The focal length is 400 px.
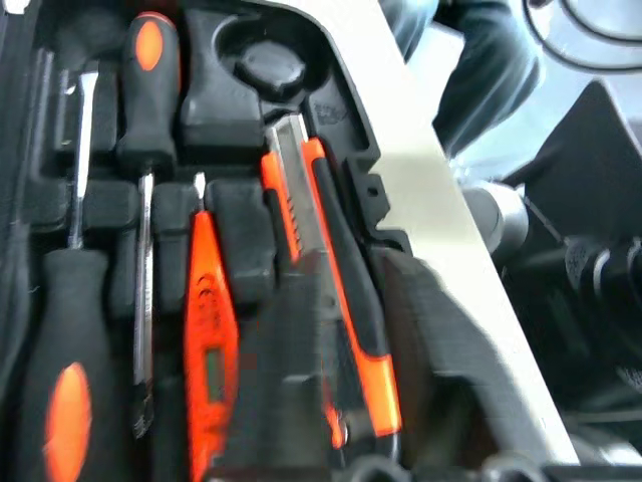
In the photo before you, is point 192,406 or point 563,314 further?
point 563,314

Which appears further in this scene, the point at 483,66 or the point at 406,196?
the point at 483,66

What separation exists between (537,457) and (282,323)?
0.141ft

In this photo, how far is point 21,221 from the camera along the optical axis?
125 mm

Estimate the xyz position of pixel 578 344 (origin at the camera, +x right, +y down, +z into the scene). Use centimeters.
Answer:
(18.4, 7.3, 28.1)

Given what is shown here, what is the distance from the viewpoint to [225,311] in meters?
0.13

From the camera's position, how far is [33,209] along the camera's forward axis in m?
0.13

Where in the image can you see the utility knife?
(331, 272)

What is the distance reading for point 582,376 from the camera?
28.1 cm

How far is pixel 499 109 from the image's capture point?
85.8 cm

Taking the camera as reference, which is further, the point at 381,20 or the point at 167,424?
the point at 381,20

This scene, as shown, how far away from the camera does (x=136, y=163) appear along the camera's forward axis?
5.89 inches

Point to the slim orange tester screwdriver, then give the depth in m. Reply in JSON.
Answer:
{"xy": [206, 332], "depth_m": 0.127}

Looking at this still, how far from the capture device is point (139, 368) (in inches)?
4.71

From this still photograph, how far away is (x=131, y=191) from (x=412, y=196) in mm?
134

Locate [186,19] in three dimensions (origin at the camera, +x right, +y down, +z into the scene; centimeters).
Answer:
(-6.6, -10.9, 19.4)

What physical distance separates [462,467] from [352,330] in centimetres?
6.7

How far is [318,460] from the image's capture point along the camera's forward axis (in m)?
0.05

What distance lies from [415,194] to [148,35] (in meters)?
0.15
